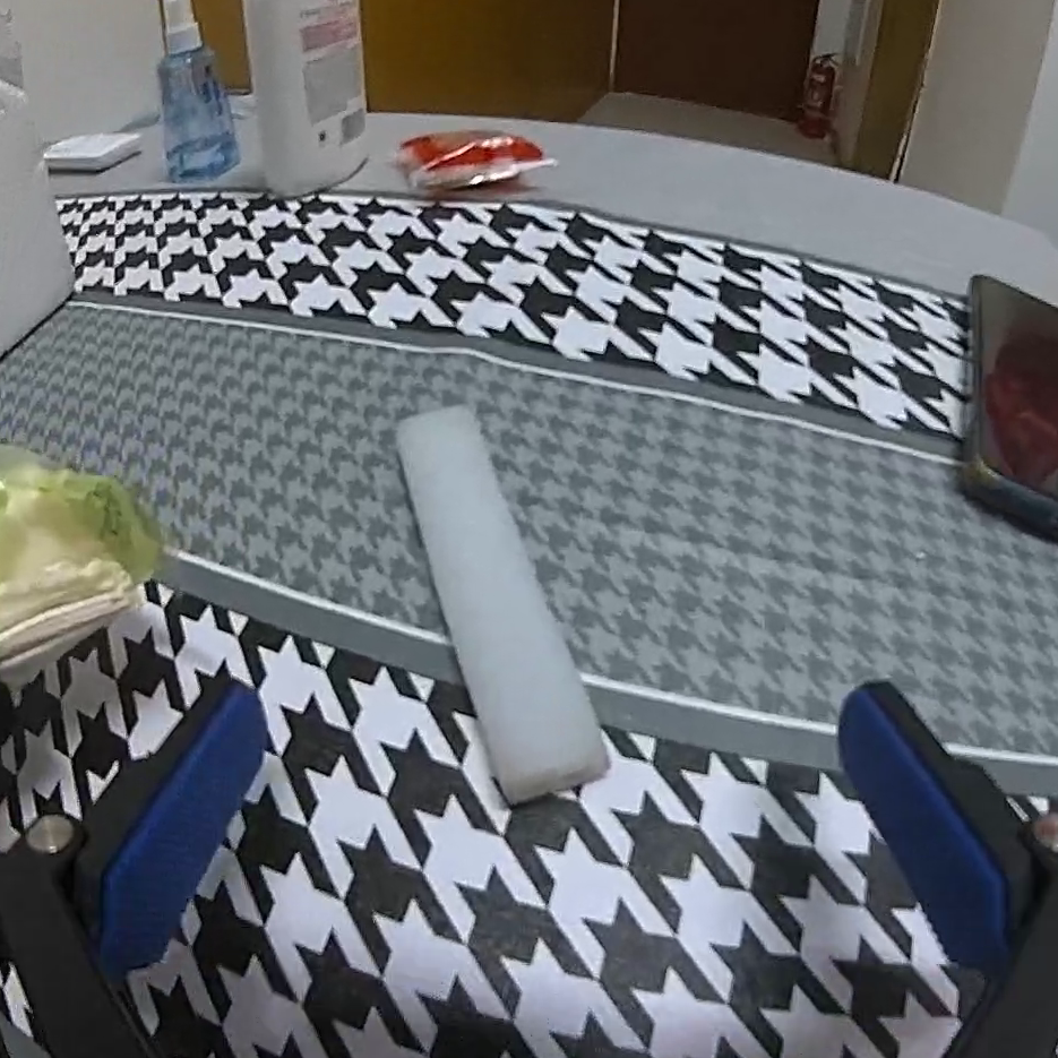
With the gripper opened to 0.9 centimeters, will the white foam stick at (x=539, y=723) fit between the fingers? no
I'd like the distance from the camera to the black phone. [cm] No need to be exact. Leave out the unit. 19
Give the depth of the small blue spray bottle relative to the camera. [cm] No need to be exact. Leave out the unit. 34
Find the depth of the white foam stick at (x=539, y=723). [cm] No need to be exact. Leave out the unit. 13
